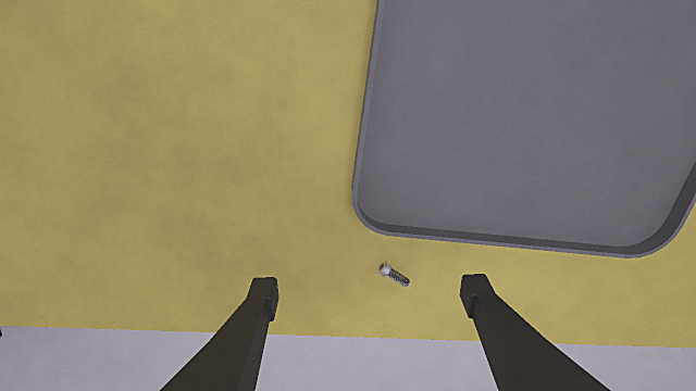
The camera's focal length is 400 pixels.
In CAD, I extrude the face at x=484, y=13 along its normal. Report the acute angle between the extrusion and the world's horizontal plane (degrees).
roughly 90 degrees
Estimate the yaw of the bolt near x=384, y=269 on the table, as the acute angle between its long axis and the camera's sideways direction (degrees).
roughly 37 degrees
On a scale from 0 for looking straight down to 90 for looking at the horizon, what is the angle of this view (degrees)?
roughly 24 degrees
